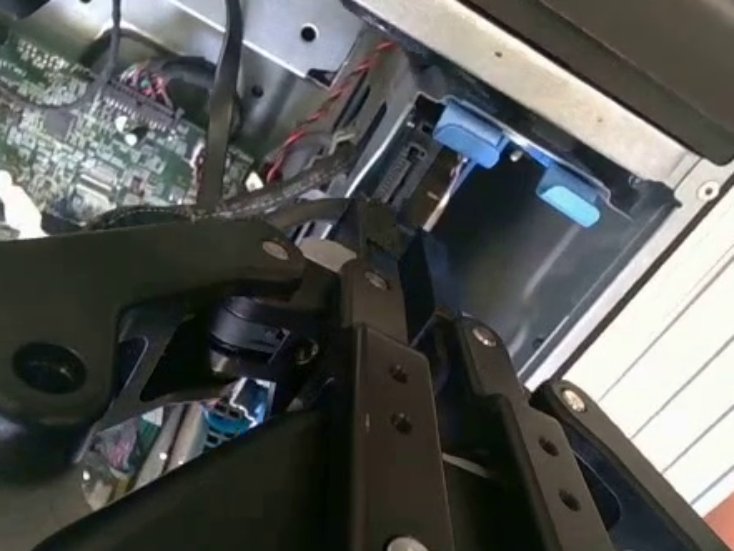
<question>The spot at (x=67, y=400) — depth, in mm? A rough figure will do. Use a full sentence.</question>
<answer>The distance from the camera to the spot at (x=67, y=400) is 66 mm.</answer>
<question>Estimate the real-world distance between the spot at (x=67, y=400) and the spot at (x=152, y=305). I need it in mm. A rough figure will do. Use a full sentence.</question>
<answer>Taking depth into account, the spot at (x=67, y=400) and the spot at (x=152, y=305) are 23 mm apart.</answer>
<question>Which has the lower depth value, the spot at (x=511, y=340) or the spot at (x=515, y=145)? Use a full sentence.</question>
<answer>Weighing the spot at (x=511, y=340) against the spot at (x=515, y=145) for camera distance, the nearer is the spot at (x=515, y=145).</answer>
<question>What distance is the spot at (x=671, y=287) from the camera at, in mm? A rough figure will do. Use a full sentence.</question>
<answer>The spot at (x=671, y=287) sits 367 mm from the camera.</answer>
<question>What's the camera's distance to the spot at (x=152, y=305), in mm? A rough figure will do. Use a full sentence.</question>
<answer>From where the picture was taken, the spot at (x=152, y=305) is about 87 mm away.</answer>
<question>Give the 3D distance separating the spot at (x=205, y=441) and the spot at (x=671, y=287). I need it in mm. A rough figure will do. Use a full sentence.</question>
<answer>The segment joining the spot at (x=205, y=441) and the spot at (x=671, y=287) has a length of 264 mm.</answer>
